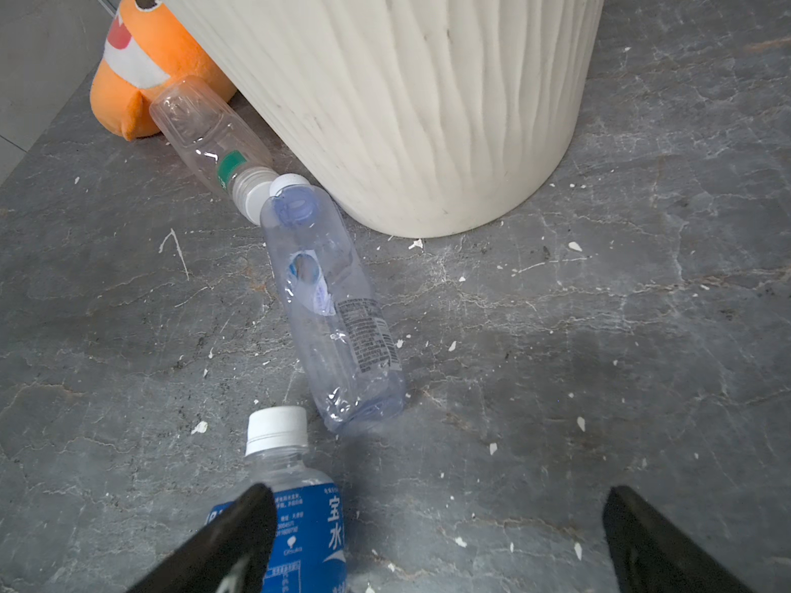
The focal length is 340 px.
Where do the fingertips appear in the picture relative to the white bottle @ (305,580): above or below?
In the picture, the fingertips are above the white bottle @ (305,580).
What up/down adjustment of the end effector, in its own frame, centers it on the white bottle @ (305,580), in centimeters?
It's 7.9 centimeters down.
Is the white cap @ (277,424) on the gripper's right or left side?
Left!
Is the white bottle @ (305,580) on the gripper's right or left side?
Left!
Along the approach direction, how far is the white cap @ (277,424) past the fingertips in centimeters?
Around 7.5 centimeters forward.
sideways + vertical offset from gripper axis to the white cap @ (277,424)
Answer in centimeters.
Shift 8.5 centimeters left and 4.8 centimeters down.
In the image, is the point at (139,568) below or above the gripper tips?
In the image, the point at (139,568) is below the gripper tips.
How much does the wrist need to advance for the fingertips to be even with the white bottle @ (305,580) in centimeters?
Roughly 2.1 centimeters ahead of the tips.
